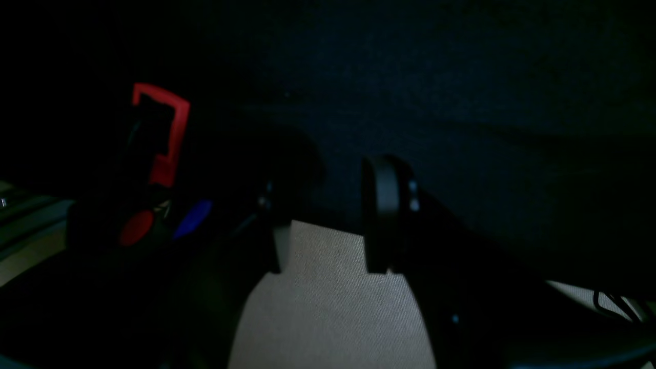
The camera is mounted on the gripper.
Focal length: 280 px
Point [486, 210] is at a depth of 14.3 cm.
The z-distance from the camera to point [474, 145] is 13.3 cm.
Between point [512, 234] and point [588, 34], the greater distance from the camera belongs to point [512, 234].
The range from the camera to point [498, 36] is 11.5 cm.
